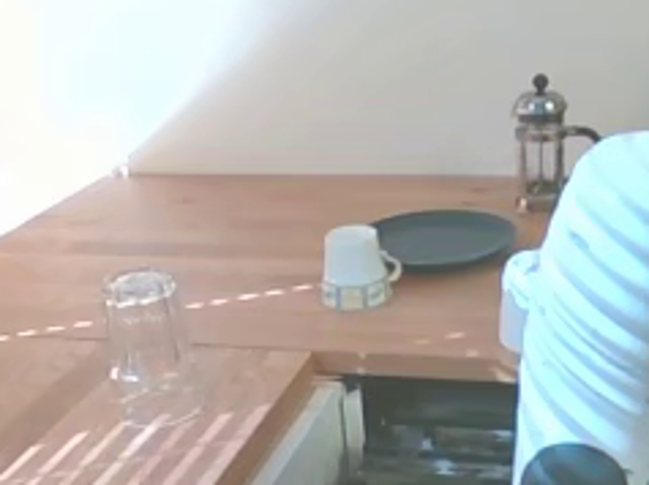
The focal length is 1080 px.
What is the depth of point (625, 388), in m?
0.622
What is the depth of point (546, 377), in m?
0.646
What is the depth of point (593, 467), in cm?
61.8
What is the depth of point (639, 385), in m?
0.622
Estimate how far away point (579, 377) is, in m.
0.629
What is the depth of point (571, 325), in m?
0.628
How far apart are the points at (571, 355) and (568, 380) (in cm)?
1.5
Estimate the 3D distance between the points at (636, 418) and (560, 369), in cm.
5.2
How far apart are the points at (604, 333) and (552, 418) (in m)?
0.060
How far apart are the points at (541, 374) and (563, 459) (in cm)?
5.6
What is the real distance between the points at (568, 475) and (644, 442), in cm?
4.8
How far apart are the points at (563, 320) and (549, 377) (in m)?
0.037
